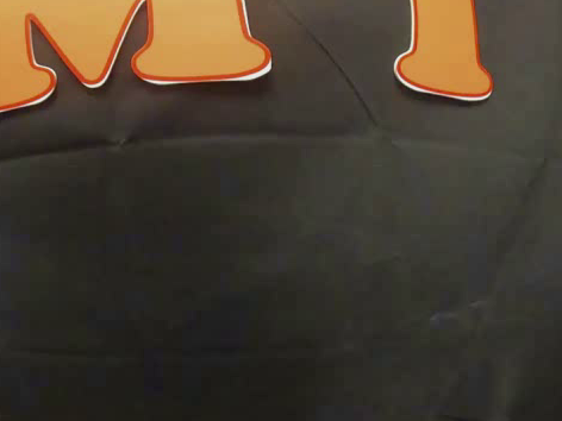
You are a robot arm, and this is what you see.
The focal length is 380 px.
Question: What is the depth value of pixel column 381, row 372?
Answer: About 0.639m

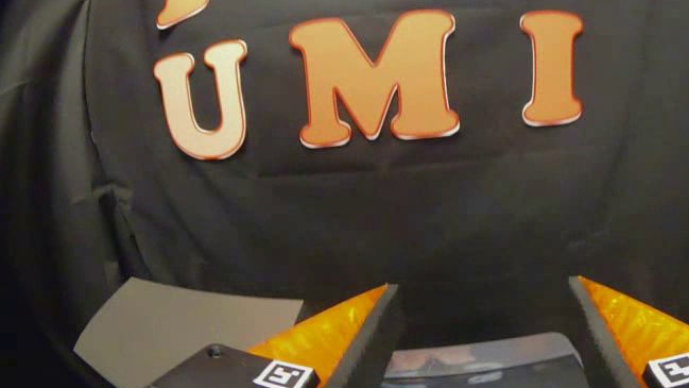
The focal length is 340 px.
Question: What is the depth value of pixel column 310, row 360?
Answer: About 0.103m

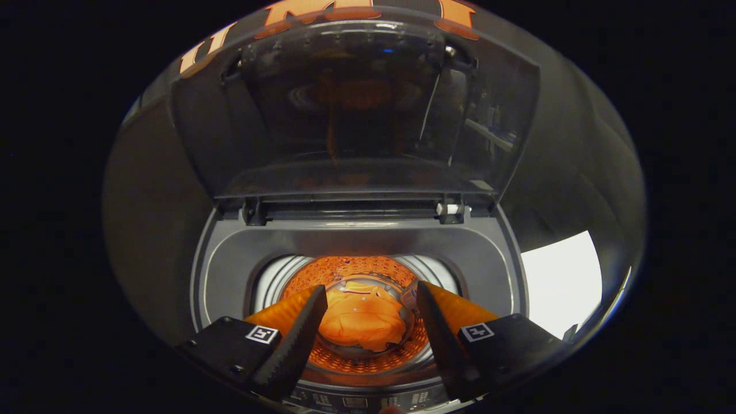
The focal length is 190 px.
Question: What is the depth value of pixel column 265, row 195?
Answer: About 0.208m

